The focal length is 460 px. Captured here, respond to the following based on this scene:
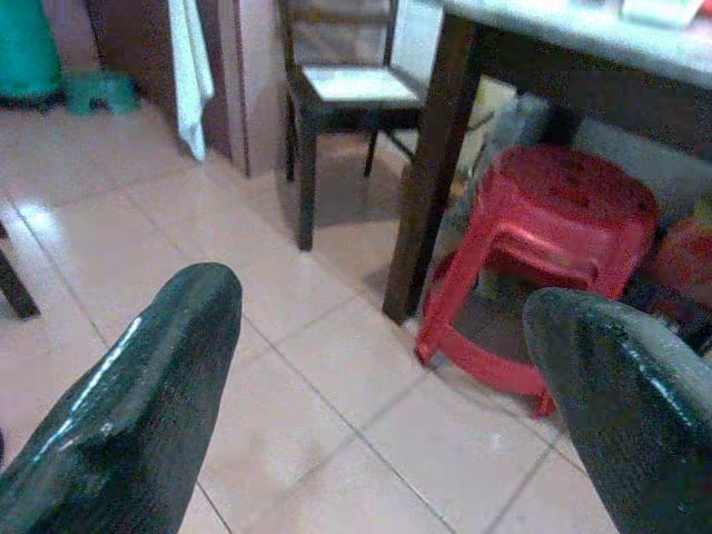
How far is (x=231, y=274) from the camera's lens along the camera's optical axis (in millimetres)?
97

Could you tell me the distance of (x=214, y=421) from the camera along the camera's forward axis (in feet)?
0.291

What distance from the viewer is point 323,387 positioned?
944mm

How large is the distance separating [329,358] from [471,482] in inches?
14.70

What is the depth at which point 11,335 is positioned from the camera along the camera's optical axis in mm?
946

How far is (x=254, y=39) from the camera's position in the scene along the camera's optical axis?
125.5 centimetres

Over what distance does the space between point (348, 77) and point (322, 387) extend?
0.788 meters

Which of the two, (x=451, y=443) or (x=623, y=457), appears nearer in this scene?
(x=623, y=457)

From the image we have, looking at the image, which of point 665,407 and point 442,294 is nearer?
point 665,407

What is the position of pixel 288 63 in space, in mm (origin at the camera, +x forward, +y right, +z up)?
(1238, -198, 547)

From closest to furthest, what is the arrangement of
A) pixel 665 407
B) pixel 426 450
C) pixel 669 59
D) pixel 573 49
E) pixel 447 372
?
pixel 665 407
pixel 669 59
pixel 573 49
pixel 426 450
pixel 447 372

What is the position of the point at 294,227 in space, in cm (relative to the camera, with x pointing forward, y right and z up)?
(132.8, -19.5, 10.5)

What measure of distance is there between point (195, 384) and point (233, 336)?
0.023m

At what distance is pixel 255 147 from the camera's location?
57.10 inches

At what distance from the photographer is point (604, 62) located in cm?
56.5

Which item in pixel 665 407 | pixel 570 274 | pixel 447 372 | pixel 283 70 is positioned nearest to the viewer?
pixel 665 407

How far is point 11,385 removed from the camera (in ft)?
2.841

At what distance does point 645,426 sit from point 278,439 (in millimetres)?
871

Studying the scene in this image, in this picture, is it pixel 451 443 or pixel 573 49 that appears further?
pixel 451 443

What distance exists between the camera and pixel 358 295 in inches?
45.42

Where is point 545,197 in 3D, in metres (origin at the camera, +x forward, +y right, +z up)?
(0.744, 0.304, 0.108)

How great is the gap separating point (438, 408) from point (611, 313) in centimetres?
91.4

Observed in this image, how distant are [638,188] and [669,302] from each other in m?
0.398
